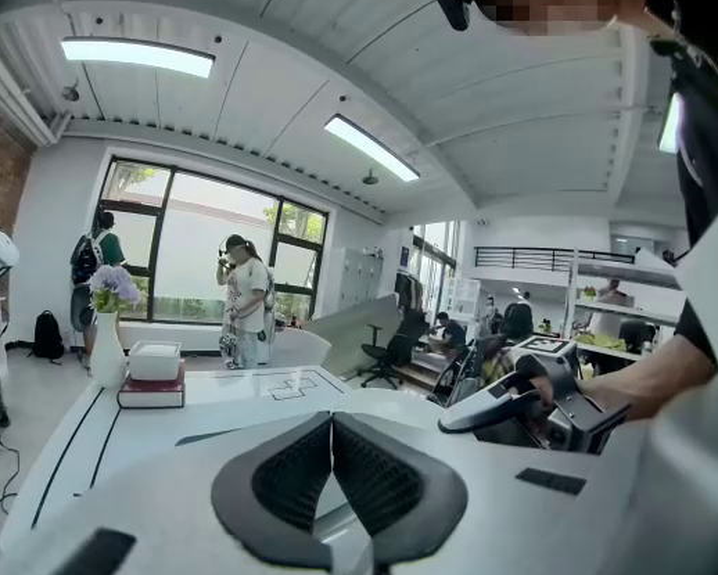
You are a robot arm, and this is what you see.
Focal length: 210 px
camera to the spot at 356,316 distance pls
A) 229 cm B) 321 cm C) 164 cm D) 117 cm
B
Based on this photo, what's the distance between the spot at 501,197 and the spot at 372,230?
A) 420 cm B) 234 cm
B
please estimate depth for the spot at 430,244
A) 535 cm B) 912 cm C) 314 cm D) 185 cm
A
